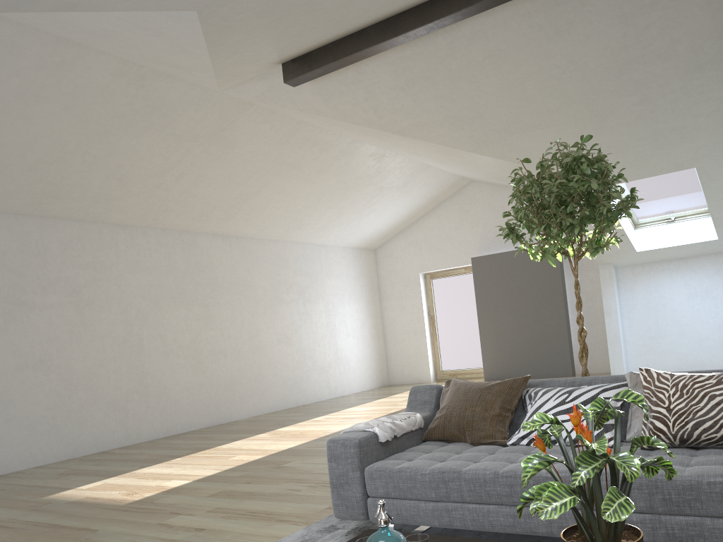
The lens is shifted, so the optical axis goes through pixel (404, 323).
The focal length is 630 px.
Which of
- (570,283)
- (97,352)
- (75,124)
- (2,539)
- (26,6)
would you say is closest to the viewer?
(26,6)

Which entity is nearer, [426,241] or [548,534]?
[548,534]

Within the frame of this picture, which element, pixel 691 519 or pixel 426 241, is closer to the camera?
pixel 691 519

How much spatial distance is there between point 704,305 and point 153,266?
760 centimetres

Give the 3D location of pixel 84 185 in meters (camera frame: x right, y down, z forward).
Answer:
(-3.54, -1.52, 6.92)

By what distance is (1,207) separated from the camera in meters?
6.66

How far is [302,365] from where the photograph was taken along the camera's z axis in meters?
10.6

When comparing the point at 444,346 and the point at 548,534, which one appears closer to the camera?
the point at 548,534

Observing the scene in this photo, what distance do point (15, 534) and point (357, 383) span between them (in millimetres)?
8006

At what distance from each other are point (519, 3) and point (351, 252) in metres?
7.41

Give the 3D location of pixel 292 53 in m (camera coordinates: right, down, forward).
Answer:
(-0.99, -2.38, 5.54)

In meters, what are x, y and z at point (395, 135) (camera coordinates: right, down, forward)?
(-0.11, -2.09, 7.00)

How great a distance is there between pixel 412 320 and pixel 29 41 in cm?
834

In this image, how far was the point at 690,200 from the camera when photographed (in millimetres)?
8254

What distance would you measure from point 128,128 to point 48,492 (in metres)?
3.58

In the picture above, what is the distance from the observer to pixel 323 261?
11.3m

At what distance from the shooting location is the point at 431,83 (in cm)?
604

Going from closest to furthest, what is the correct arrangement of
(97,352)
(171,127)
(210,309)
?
(171,127)
(97,352)
(210,309)

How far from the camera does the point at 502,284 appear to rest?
36.1 feet

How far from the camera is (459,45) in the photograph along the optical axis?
555 cm

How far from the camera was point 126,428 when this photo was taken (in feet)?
25.4

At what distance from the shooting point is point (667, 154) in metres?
6.75

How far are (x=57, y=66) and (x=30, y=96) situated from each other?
416 mm
